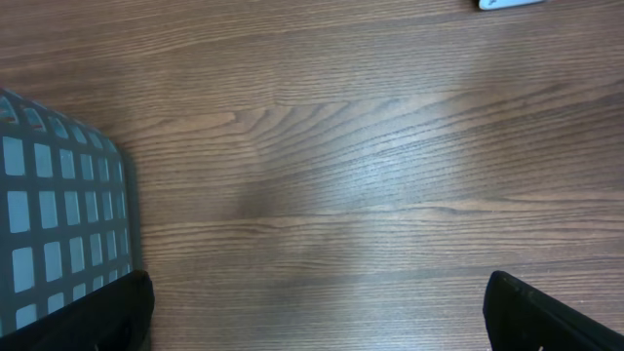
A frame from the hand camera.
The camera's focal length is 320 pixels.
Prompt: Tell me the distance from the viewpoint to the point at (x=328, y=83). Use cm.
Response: Somewhere near 36.1 cm.

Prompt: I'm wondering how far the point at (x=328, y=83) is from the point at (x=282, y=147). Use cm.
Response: Close to 9.0 cm.

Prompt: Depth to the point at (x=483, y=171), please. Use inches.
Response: Its depth is about 13.6 in.

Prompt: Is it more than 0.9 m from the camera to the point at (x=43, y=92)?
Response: No

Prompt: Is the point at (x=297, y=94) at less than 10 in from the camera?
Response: No

